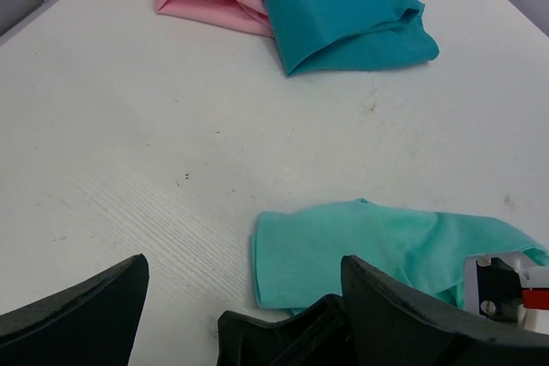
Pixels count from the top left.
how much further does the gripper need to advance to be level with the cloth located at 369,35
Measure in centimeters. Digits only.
29.4
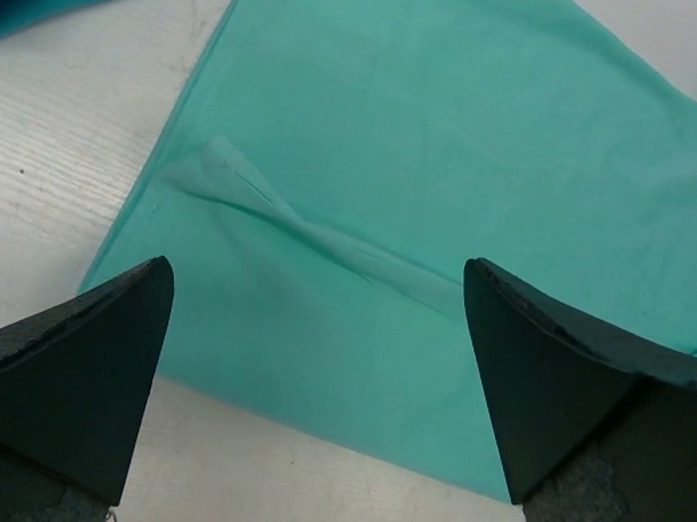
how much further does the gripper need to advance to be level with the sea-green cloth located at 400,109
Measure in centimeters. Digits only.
16.1
